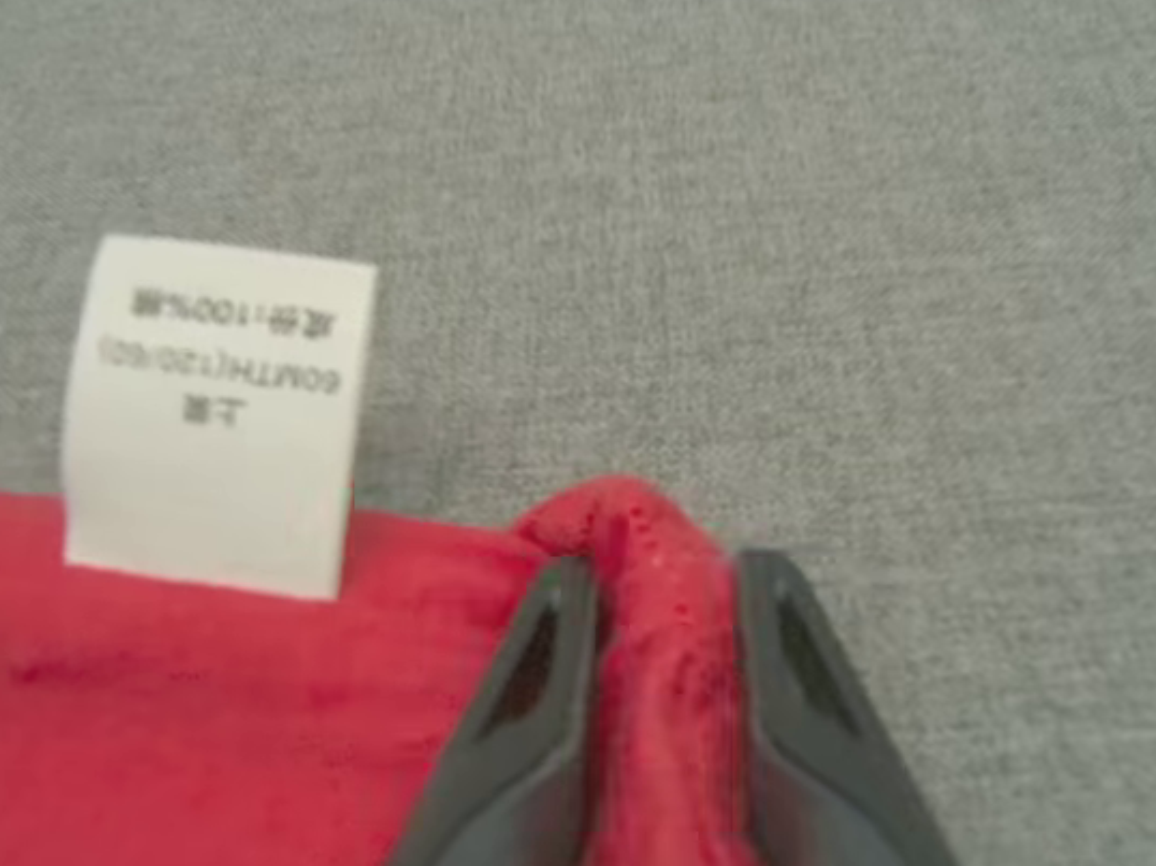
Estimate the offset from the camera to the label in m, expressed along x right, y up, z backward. -0.036, 0.015, -0.094
